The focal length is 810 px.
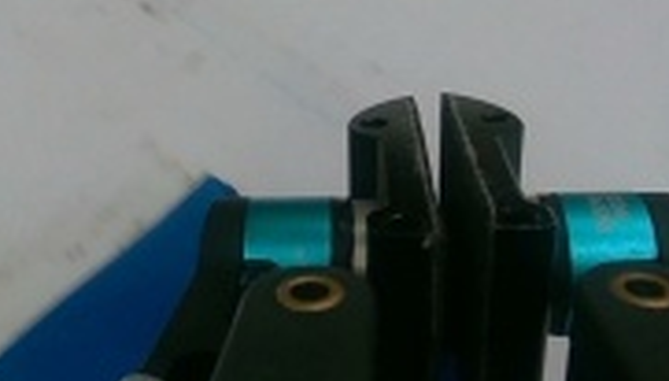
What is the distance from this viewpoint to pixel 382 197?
0.093 metres

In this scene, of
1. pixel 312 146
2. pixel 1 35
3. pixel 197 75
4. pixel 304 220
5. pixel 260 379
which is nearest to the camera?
pixel 260 379

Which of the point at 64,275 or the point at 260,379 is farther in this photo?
the point at 64,275

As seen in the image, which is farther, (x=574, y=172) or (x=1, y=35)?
(x=1, y=35)

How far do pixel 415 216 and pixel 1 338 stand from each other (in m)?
0.153

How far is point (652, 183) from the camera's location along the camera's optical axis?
7.92 inches

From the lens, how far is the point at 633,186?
20.1cm

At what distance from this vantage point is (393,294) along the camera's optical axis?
86mm

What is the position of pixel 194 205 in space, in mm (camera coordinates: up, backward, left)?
(-4, -214, 37)

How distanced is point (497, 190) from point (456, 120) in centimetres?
1.9

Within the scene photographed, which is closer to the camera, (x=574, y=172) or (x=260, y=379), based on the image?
(x=260, y=379)

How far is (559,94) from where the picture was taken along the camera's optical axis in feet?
0.722

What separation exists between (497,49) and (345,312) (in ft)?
0.575

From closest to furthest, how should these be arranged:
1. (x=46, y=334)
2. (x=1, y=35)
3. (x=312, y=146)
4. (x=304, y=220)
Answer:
(x=304, y=220) < (x=46, y=334) < (x=312, y=146) < (x=1, y=35)

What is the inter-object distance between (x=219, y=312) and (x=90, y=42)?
0.199m

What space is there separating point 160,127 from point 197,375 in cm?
16.6

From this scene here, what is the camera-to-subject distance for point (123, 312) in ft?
0.654

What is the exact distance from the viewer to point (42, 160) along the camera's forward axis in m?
0.235

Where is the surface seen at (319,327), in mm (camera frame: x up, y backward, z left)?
(-12, -69, 1)

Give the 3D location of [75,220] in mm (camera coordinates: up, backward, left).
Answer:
(-8, -222, 71)

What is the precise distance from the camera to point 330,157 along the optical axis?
0.723ft

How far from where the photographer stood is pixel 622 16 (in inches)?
9.13
